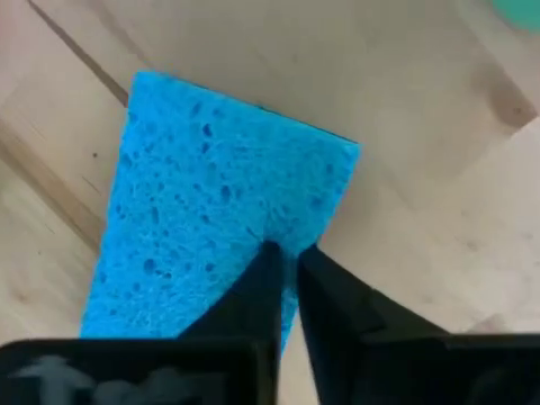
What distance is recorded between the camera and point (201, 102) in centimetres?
9.9

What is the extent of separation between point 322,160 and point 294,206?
15 mm

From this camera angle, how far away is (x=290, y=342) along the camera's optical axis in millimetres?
129

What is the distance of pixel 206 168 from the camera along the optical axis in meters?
0.102

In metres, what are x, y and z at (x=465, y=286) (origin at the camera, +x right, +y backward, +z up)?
(0.063, -0.119, -0.027)

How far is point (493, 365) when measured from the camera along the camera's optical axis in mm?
34

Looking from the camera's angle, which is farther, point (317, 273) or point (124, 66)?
point (124, 66)

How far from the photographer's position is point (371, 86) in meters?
0.108

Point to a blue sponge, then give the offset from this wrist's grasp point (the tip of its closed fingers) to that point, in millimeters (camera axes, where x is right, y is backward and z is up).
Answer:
[207, 214], offset (-26, 5, 15)

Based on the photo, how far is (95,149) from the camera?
119 millimetres

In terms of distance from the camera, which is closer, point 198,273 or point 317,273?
point 317,273

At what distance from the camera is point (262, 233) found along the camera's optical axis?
104 millimetres

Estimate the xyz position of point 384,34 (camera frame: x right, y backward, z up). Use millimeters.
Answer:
(32, -104, 48)

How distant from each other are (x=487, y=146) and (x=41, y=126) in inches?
5.54

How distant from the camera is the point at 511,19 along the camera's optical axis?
10.1 centimetres

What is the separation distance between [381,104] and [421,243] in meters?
0.046

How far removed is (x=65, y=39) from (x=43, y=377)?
4.40 inches
